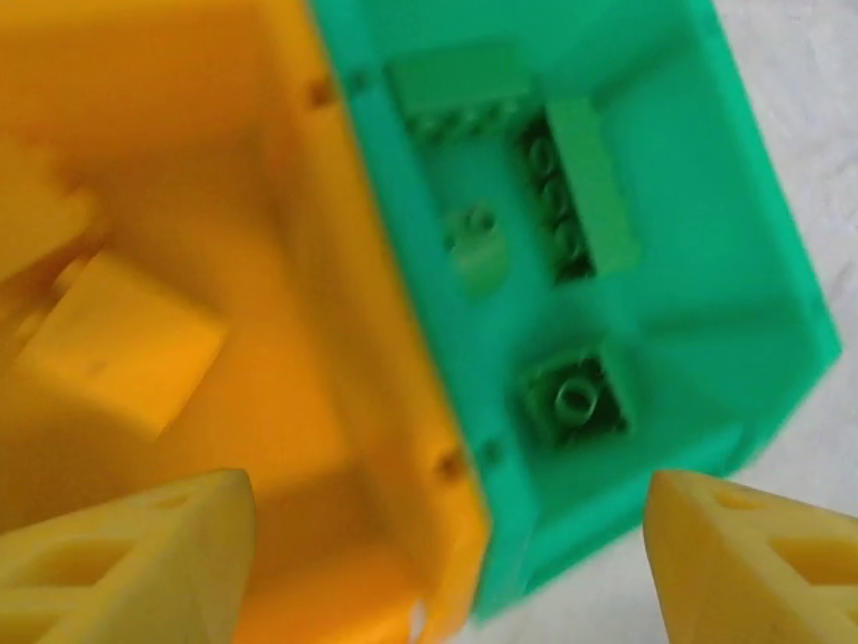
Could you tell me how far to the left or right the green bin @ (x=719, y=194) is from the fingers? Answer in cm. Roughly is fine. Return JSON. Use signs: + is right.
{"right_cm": 9}
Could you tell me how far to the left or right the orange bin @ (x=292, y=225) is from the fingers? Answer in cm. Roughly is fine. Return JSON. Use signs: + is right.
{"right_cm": -5}
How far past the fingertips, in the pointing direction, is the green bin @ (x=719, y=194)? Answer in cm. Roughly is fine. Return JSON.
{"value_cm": 11}
